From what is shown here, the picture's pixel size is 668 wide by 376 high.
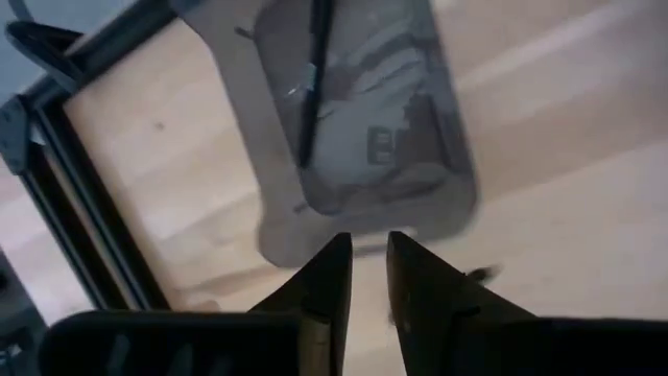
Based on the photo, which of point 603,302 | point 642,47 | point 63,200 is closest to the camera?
point 642,47

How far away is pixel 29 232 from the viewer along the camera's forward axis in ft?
1.25

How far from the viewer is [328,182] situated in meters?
0.28

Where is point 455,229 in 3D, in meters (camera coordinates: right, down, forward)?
(0.093, 0.030, 0.266)

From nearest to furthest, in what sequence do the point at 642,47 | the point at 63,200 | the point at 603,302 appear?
the point at 642,47, the point at 603,302, the point at 63,200

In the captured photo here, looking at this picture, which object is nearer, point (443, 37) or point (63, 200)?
point (443, 37)

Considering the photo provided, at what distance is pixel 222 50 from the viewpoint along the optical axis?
9.89 inches

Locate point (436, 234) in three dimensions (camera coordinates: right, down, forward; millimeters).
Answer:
(80, 34, 270)

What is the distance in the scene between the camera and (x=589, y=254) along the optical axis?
0.24 m

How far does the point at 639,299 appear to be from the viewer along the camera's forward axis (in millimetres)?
243

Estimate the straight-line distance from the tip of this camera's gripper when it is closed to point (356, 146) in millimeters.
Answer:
171

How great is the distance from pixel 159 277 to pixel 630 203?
0.42m

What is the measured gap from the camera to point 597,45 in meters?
0.22

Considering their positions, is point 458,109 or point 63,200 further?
point 63,200

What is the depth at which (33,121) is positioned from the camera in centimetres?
32.5

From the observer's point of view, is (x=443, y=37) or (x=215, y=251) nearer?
(x=443, y=37)

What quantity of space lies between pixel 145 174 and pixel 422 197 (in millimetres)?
264

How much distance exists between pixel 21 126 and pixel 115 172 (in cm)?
9.5

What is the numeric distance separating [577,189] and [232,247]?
289 millimetres

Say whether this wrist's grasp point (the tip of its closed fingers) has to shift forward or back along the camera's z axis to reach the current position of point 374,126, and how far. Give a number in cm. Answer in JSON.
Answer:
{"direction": "forward", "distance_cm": 15.5}

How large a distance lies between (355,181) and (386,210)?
35mm

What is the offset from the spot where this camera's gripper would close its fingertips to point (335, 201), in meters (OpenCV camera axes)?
(-0.011, -0.011, 0.176)

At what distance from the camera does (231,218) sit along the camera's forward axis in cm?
31.6

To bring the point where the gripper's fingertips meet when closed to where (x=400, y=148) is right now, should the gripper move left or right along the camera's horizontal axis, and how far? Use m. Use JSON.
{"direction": "right", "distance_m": 0.039}

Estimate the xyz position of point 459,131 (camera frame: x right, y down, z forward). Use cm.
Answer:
(9.1, -4.5, 25.0)

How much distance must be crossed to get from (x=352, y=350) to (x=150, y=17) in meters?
0.34

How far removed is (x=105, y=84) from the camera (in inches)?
12.56
